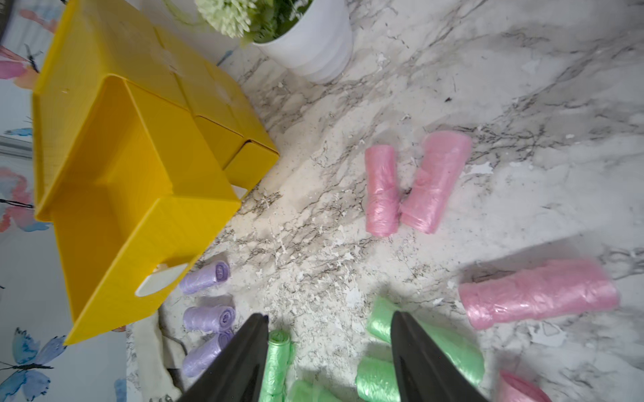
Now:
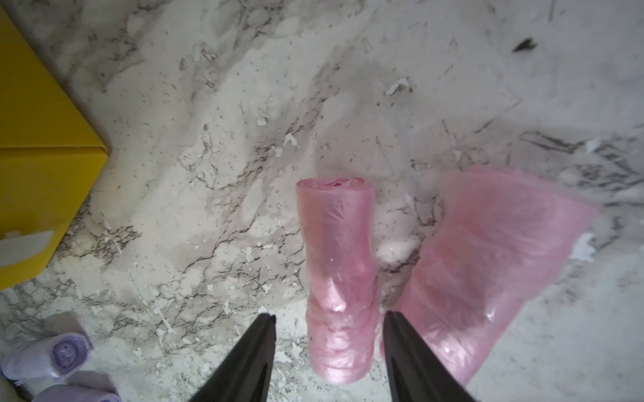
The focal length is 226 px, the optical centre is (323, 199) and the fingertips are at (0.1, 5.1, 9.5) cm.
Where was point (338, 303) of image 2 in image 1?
[380, 190]
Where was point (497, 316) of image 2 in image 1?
[442, 181]
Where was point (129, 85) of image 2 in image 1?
[295, 129]
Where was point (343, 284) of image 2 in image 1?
[382, 181]
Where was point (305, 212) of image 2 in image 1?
[368, 157]
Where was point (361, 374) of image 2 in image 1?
[391, 231]
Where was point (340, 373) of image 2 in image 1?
[380, 224]
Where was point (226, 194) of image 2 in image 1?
[330, 168]
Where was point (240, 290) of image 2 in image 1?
[330, 218]
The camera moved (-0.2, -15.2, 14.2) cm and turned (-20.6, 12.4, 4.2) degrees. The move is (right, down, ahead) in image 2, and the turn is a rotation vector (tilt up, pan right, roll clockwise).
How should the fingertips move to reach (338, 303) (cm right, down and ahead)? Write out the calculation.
Match in image 1: (380, 190)
Lens distortion: small
With the camera's turn undone = (380, 190) rotated by (20.6, -12.4, -4.2) degrees = (328, 102)
Parallax in y = 102 - 303 = -201 px
Pixels from centre = 102 - 199 = -97 px
Depth = (focal length * move down - pixels from centre * move ahead) / parallax = (226 * (-15.2) - (-97) * 14.2) / (-201) = (-3435.2 - (-1377.4)) / (-201) = -2057.8 / (-201) = 10.2 cm
Right of the camera ~ 0.7 cm
Down from the camera ~ 4.4 cm
From the fingertips = (right, down, depth) - fingertips = (0.7, 4.4, 10.2) - (0.1, 5.1, 9.5) = (0.6, -0.7, 0.7) cm
Between the fingers? maybe
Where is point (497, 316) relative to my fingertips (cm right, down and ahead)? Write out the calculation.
Match in image 1: (442, 181)
Lens distortion: small
With the camera's turn undone = (442, 181) rotated by (20.6, -12.4, -4.2) degrees = (389, 91)
Parallax in y = 91 - 316 = -225 px
Pixels from centre = 91 - 199 = -108 px
Depth = (focal length * move down - pixels from centre * move ahead) / parallax = (226 * (-15.2) - (-108) * 14.2) / (-225) = (-3435.2 - (-1533.6)) / (-225) = -1901.6 / (-225) = 8.5 cm
Right of the camera ~ 6.5 cm
Down from the camera ~ 4.1 cm
From the fingertips = (right, down, depth) - fingertips = (6.5, 4.1, 8.5) - (0.1, 5.1, 9.5) = (6.4, -1.0, -1.0) cm
Between the fingers? no
